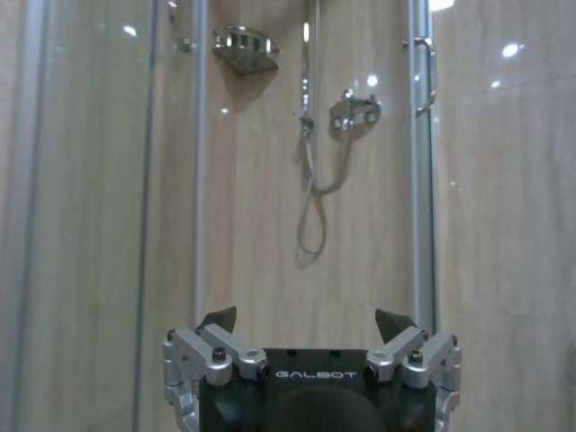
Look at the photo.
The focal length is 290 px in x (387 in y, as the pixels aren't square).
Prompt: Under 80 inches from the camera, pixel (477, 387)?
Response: yes

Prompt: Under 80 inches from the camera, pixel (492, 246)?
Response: yes

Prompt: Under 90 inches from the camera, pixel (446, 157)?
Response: yes

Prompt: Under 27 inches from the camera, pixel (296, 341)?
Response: no

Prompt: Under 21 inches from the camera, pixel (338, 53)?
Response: no

